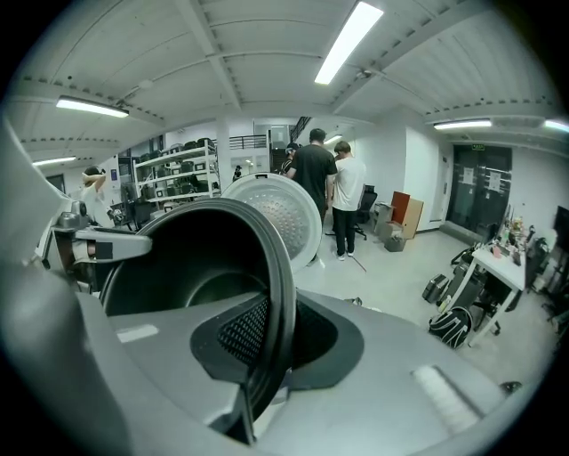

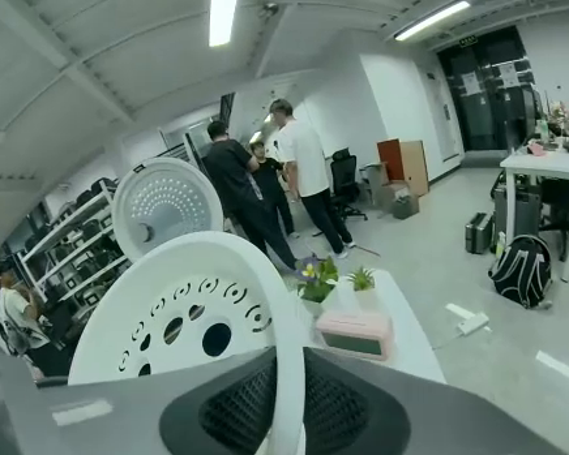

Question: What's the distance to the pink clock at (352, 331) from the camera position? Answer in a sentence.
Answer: The distance from the camera to the pink clock at (352, 331) is 0.28 m.

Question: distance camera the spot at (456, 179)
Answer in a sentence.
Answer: From the viewpoint of this photo, the spot at (456, 179) is 2.93 m away.

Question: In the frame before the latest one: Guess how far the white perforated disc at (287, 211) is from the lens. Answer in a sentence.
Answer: The distance from the camera to the white perforated disc at (287, 211) is 0.31 m.

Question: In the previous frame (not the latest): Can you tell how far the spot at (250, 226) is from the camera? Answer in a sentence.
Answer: The camera sees the spot at (250, 226) at a depth of 0.12 m.

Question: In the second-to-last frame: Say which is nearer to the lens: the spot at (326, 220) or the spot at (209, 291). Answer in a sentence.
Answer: Between the spot at (326, 220) and the spot at (209, 291), the lens is nearest to the spot at (209, 291).

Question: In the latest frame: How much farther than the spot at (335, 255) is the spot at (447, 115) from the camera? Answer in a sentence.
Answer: The additional distance from the camera to the spot at (447, 115), beyond the spot at (335, 255), is 0.97 m.

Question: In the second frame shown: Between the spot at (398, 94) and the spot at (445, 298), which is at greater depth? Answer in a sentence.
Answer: Ranking the spot at (398, 94) and the spot at (445, 298) by depth, the farther comes out as the spot at (398, 94).

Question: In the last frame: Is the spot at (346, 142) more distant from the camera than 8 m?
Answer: no

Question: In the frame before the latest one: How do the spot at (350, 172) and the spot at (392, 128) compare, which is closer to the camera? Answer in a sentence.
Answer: Measured from the camera, the closer of the spot at (350, 172) and the spot at (392, 128) is the spot at (350, 172).

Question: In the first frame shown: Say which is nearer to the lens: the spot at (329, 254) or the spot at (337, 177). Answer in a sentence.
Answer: Comparing the spot at (329, 254) with the spot at (337, 177), the nearer to the camera is the spot at (337, 177).

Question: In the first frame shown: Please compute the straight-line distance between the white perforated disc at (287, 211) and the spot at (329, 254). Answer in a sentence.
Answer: Measured in 3D, the distance from the white perforated disc at (287, 211) to the spot at (329, 254) is 2.04 m.

